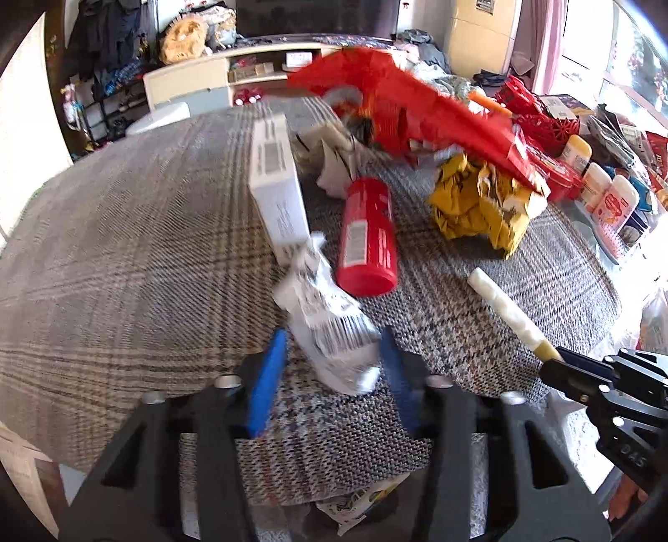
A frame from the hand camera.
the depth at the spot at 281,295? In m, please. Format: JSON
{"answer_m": 0.126}
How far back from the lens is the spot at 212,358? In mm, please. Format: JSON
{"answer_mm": 124}
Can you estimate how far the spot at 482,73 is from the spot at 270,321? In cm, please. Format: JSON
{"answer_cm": 180.0}
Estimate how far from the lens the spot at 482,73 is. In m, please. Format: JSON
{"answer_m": 1.044}
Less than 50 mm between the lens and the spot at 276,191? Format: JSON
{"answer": false}
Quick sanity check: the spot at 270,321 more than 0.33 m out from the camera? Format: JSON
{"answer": false}
